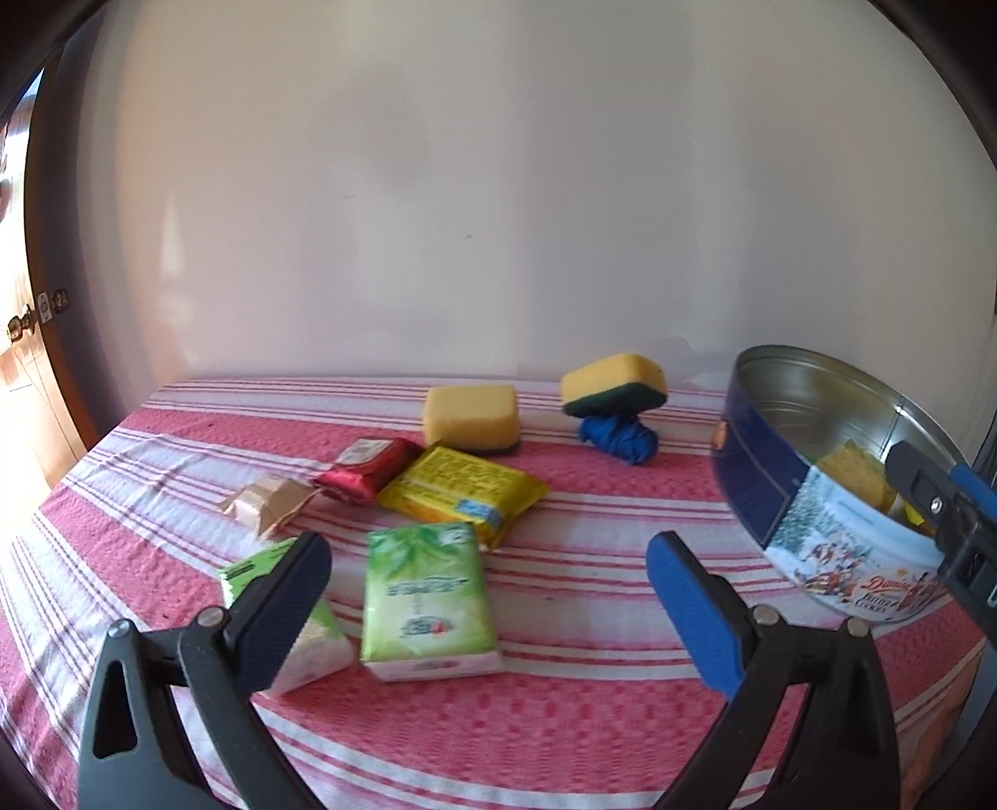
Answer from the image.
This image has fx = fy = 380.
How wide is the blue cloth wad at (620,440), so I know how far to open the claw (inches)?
Around 1.1 inches across.

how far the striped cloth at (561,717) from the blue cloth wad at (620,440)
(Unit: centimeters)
I'd say 17.2 centimeters.

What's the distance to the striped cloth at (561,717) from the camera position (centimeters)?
Somewhere near 11.7 centimeters.

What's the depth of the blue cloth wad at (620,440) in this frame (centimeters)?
24.0 centimeters from the camera.

